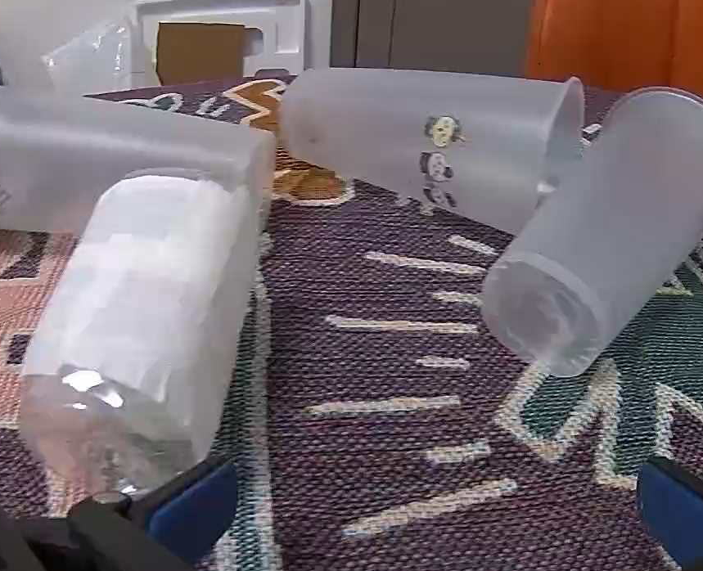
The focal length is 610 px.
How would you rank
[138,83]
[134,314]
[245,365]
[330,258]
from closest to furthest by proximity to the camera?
1. [134,314]
2. [245,365]
3. [330,258]
4. [138,83]

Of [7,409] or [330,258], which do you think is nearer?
[7,409]

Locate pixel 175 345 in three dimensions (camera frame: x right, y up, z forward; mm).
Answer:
(-49, -16, 163)

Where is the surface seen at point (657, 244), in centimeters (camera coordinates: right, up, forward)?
(12.5, 1.8, 22.9)

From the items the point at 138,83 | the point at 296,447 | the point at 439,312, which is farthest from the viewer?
the point at 138,83

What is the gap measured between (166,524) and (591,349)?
16.1 cm

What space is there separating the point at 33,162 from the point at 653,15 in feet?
2.325

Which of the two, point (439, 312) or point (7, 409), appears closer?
point (7, 409)

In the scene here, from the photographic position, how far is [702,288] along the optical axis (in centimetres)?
26.9

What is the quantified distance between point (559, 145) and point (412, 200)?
92 millimetres

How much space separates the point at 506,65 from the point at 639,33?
978mm

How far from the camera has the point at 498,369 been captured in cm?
22.8

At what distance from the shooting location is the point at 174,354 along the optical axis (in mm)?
161

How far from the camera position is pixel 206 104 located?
412 millimetres

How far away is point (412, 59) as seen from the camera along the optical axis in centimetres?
156.8

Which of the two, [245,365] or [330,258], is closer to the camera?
[245,365]

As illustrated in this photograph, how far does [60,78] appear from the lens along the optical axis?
1.321 metres

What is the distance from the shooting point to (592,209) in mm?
222

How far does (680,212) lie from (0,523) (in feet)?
0.868

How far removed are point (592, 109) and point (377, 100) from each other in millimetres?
223

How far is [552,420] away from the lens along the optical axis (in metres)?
0.209

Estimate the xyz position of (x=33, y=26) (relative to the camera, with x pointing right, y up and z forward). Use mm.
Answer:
(-899, 712, 1415)

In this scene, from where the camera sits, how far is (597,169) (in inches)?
9.33
